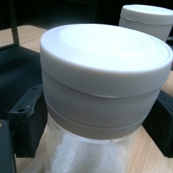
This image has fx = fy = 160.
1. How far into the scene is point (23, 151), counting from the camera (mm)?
I'd say 72 mm.
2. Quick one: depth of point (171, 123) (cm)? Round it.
7 cm or so.
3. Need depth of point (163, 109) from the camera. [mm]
Roughly 78 mm from the viewpoint.
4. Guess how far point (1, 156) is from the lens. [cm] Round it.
It's about 5 cm away.
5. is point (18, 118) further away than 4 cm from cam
Yes.
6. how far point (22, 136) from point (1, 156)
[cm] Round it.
About 2 cm, straight-line.
